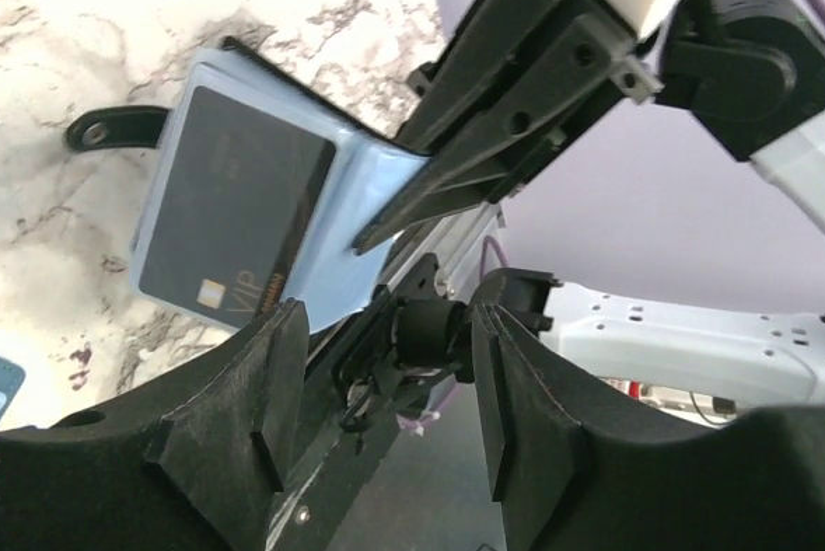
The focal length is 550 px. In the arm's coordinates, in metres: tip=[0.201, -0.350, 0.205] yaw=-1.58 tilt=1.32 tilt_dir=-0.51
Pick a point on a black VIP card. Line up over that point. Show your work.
Black VIP card: at (248, 173)
Spot straight below the gripper: (17, 319)
Error right in the image ~ 0.014 m
Error up in the image ~ 0.053 m
Image right, in the arm's axes = (cos(yaw), sin(yaw)) = (cos(-1.58), sin(-1.58)) = (-0.009, -1.000)
Image up, in the arm's axes = (-sin(yaw), cos(yaw)) = (1.000, -0.009)
Move = error right * image right + error up * image up = 0.014 * (-0.009, -1.000) + 0.053 * (1.000, -0.009) = (0.053, -0.014) m
Goal = tip + move = (0.201, -0.350) + (0.053, -0.014) = (0.254, -0.364) m
Length of the move = sqrt(0.053**2 + (-0.014)**2) = 0.055 m
Lined up already (within 0.02 m)? 0.055 >= 0.02, so no
